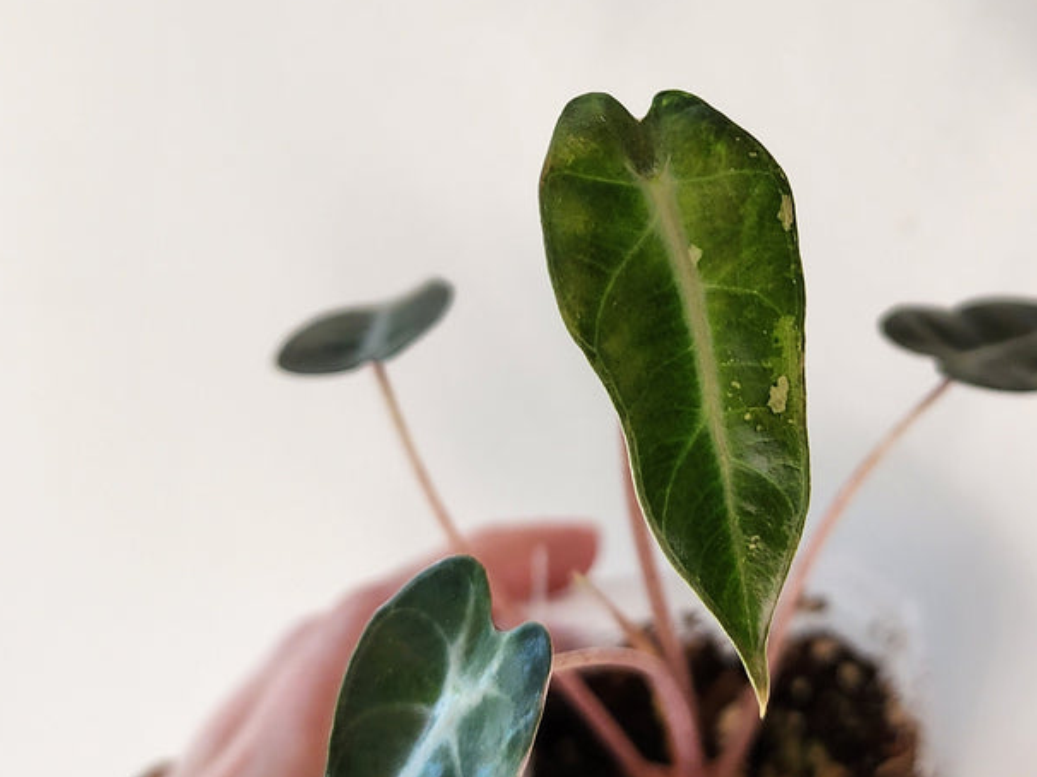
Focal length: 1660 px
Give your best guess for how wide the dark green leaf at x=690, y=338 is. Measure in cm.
2.8

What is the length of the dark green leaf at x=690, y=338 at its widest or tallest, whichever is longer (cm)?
8.0

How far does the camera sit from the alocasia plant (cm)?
21.1

